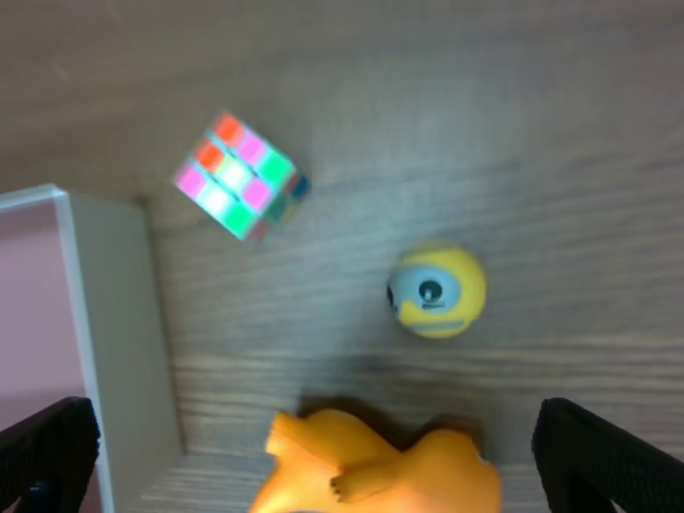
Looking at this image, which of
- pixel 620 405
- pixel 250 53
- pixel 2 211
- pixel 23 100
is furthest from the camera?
pixel 23 100

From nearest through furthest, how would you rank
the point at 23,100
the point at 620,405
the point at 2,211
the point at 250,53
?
the point at 2,211 → the point at 620,405 → the point at 250,53 → the point at 23,100

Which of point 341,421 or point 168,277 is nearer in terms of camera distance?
point 341,421

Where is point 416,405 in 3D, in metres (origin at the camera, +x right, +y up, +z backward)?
(0.050, -0.100, -0.316)

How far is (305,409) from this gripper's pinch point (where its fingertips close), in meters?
0.243

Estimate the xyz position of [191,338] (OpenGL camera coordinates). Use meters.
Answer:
(-0.112, -0.061, -0.336)

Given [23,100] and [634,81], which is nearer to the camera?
[634,81]

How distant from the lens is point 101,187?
1.140 feet

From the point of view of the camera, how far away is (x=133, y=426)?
0.902 ft

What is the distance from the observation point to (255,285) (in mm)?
331

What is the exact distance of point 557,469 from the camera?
0.293ft

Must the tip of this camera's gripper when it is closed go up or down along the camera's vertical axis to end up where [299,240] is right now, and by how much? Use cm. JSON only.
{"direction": "up", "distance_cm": 4.6}

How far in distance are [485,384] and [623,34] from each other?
24.2 cm

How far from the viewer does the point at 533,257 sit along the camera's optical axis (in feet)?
1.017

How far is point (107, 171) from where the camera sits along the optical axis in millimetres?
347

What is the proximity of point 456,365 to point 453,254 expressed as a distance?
8.7 cm

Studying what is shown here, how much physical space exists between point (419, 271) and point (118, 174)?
24.2cm

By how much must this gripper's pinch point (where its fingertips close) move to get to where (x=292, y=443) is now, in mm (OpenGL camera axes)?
(-22, -75, -175)

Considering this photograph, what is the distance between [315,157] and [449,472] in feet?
0.714

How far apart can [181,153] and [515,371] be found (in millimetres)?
280

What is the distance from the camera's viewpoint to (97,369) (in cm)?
25.1

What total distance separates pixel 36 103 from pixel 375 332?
0.326 m

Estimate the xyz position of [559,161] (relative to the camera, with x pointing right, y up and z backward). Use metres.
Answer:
(0.140, 0.061, -0.309)

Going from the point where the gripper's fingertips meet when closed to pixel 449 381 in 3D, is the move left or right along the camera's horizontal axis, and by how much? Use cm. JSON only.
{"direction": "right", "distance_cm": 7.8}

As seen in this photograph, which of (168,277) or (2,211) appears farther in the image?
(168,277)

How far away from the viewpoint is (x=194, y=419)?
0.335 m

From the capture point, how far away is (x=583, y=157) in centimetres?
30.8
